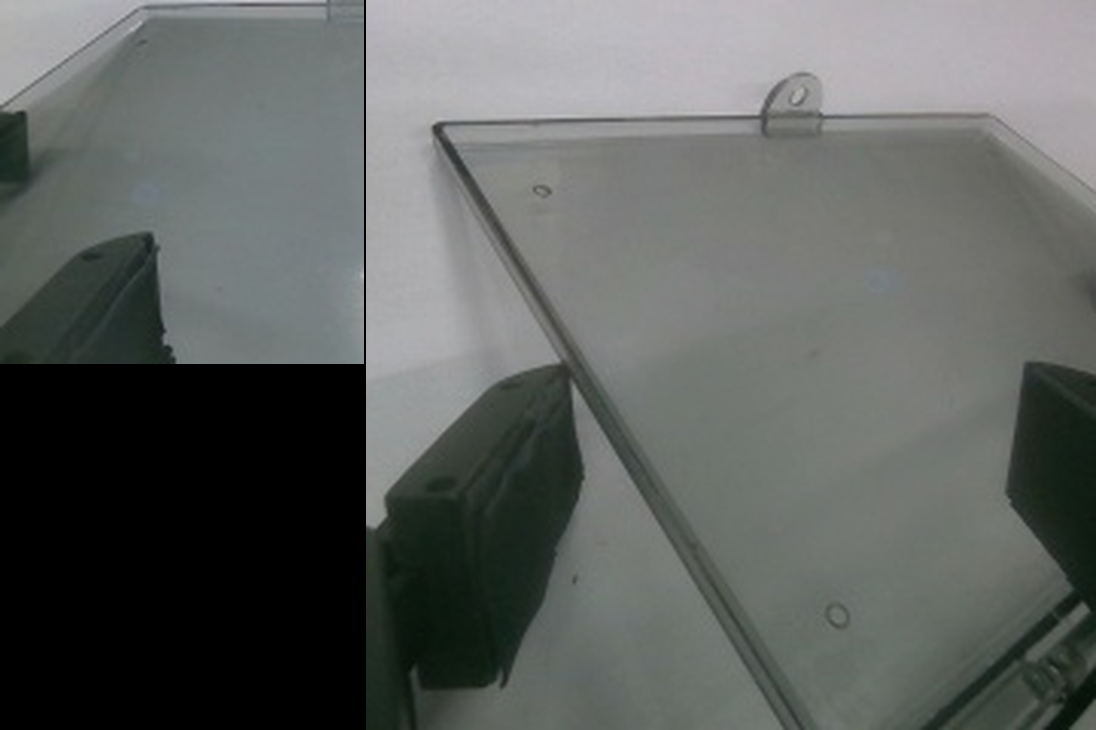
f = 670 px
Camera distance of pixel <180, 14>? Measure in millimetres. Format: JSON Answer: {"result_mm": 235}
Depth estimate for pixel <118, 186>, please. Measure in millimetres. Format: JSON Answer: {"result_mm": 194}
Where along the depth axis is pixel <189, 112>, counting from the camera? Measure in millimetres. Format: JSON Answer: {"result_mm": 197}
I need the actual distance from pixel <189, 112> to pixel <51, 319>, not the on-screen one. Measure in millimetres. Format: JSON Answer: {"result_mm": 129}
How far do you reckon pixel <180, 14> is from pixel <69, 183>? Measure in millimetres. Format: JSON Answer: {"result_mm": 71}
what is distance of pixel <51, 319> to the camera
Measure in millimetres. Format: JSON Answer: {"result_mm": 74}
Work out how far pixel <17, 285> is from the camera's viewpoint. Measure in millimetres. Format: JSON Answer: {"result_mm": 186}
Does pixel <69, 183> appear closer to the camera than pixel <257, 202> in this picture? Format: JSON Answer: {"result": false}
